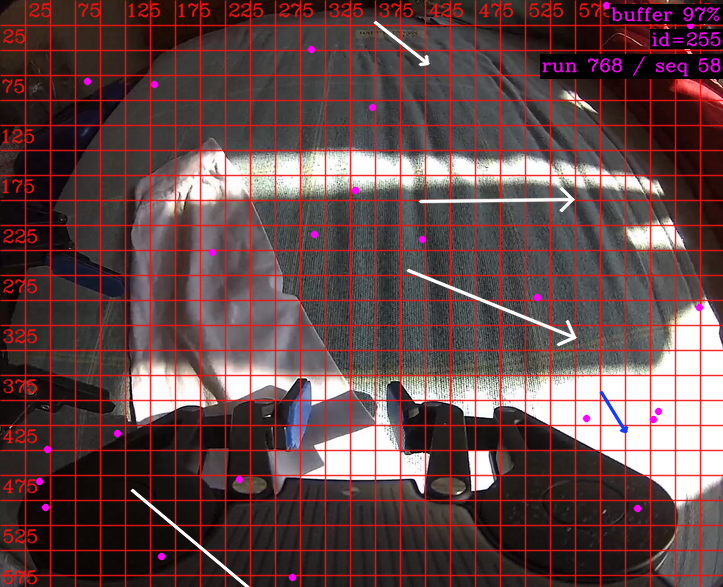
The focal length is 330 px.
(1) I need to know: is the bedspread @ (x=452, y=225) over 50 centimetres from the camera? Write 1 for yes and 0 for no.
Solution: 0
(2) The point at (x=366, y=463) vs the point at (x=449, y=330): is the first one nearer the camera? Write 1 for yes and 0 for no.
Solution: 1
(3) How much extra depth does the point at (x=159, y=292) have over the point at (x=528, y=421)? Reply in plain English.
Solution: Depth difference is 14.2 centimetres.
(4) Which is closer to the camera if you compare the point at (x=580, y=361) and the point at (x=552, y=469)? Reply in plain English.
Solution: The point at (x=552, y=469) is in front.
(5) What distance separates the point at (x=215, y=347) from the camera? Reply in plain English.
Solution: About 20.0 centimetres from the camera.
